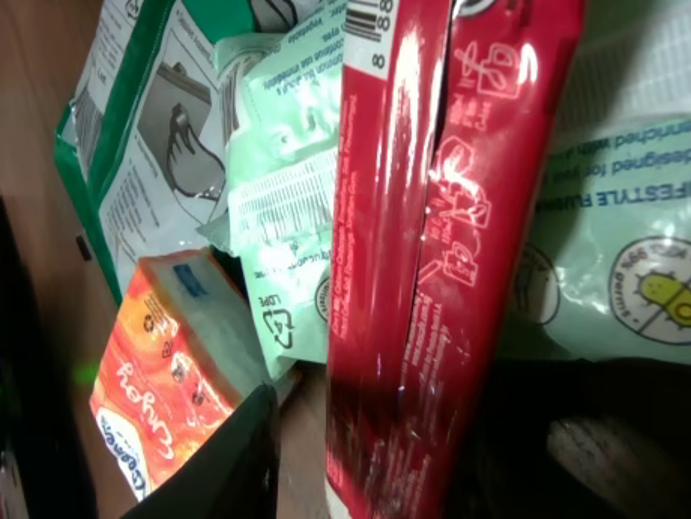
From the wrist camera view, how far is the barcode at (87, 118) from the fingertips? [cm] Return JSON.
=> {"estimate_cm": 17.1}
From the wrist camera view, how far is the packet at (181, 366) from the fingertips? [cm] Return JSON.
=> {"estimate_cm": 4.7}
